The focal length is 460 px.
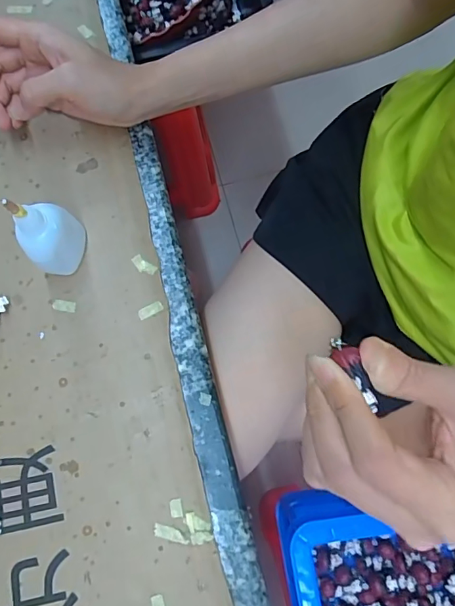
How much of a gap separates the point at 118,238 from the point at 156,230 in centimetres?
3.1

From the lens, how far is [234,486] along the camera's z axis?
0.33m

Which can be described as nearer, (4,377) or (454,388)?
(454,388)

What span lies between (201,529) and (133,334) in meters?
0.14

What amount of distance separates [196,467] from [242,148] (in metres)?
0.85

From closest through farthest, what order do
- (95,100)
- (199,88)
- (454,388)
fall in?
(454,388) → (95,100) → (199,88)

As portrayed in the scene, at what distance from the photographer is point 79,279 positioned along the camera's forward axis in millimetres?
343

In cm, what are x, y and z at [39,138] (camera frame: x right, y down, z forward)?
(-15.4, -13.5, 36.1)

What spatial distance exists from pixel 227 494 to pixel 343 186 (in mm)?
304

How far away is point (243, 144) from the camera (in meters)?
1.03

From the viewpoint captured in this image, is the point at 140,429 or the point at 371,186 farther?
the point at 371,186

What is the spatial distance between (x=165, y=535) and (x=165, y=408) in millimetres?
81

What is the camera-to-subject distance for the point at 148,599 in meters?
0.31

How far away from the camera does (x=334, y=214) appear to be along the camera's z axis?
0.47 meters

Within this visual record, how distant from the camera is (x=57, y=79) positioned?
0.971 feet

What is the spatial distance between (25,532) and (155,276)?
0.19 metres

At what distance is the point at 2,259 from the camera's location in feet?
1.13

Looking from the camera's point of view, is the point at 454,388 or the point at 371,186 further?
the point at 371,186

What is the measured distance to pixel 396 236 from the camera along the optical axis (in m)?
0.40

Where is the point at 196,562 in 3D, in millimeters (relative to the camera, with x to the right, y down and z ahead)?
(-21, 169, 316)

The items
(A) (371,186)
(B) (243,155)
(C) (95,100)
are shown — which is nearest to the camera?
(C) (95,100)

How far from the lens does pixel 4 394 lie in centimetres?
32.8

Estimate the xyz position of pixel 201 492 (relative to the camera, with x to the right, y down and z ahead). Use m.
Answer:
(-0.019, 0.128, 0.326)
